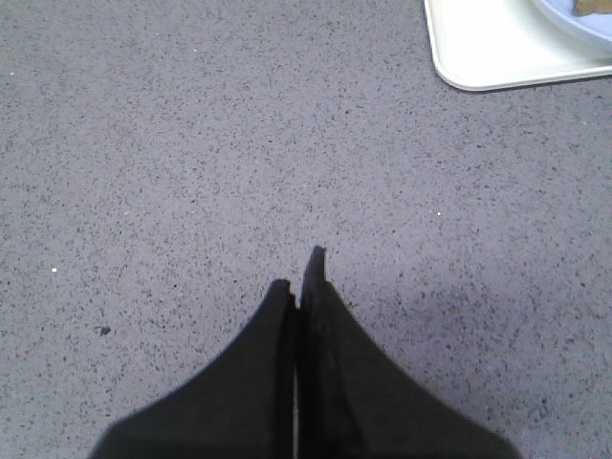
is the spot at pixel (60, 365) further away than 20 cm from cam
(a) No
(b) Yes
b

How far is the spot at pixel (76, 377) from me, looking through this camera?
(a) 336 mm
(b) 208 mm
a

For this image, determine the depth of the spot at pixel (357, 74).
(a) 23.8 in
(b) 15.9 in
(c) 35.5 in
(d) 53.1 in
b

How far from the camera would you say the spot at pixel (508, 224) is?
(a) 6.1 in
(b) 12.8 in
b

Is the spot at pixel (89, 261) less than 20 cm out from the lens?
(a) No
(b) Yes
a

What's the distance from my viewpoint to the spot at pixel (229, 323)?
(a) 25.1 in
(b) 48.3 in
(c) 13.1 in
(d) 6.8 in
c

